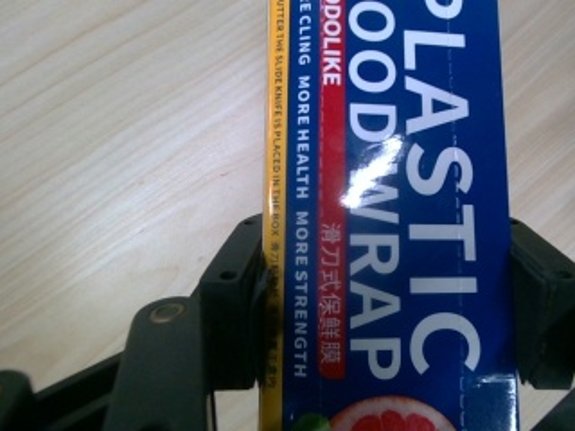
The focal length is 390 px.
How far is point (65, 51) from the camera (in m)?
0.21
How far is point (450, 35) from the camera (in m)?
0.09
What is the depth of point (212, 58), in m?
0.23
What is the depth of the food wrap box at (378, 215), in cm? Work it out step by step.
Actual size ≈ 5.4 cm
Edges: (265, 215), (507, 215)
Size in pixels = 507 − 265 = 242 px
Distance = focal length × actual size ÷ size in pixels = 390 × 5.4 ÷ 242 = 8.7 cm
